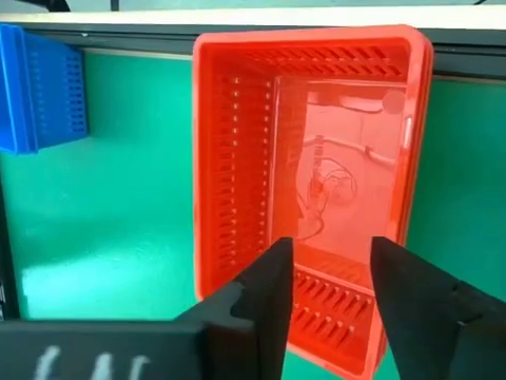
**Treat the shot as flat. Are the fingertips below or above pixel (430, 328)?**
In the shot, the fingertips are above pixel (430, 328).

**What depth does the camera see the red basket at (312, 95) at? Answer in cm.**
I'd estimate 21 centimeters.

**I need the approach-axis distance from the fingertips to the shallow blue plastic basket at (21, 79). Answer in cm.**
Approx. 22 centimeters.

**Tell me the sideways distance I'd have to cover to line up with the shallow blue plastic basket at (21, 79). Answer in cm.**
It comes to 26 centimeters left.

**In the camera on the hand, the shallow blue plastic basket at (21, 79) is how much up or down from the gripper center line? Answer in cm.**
4 centimeters up in the tool frame.

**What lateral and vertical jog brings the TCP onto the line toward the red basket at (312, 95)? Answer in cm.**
Move 0 centimeters left and 4 centimeters up.

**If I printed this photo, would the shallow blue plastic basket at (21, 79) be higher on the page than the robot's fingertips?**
Yes.

